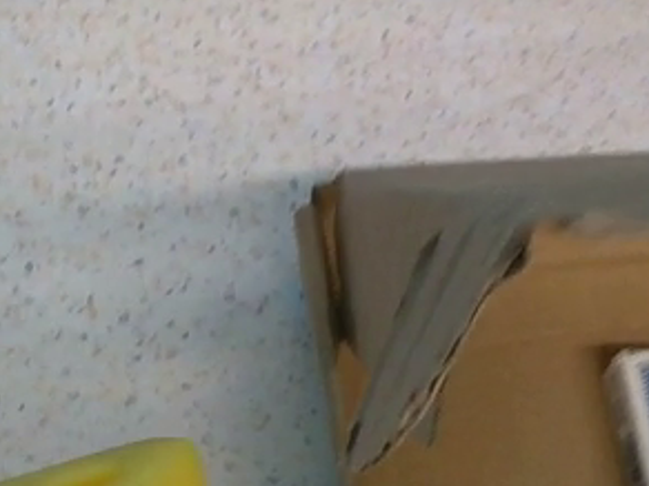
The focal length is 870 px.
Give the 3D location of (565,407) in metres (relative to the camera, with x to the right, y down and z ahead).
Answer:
(0.084, 0.058, 0.299)

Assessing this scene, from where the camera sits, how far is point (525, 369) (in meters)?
0.307

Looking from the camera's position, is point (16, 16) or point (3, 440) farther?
point (16, 16)

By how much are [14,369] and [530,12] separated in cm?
28.6

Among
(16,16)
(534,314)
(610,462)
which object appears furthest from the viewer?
(16,16)

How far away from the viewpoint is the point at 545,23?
423mm

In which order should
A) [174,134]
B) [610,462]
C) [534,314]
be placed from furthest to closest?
[174,134], [534,314], [610,462]

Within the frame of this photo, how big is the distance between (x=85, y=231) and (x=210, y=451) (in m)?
0.098

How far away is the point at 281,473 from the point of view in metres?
0.284

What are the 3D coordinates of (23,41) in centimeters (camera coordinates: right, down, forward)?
(-12.7, -8.8, 39.1)

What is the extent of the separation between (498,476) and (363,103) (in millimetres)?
173

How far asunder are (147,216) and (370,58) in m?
0.129

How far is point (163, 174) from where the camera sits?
35.3 centimetres

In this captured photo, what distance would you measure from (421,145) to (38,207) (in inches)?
5.92

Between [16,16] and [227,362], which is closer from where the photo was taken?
[227,362]

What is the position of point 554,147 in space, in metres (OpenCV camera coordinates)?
(0.102, -0.042, 0.373)

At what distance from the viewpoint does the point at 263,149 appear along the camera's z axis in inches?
14.27

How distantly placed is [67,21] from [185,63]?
2.26 inches

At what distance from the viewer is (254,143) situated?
0.365 m

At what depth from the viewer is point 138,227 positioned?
337 mm

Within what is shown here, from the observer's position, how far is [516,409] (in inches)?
11.73

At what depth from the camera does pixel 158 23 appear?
40.4 cm

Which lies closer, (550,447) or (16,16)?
(550,447)
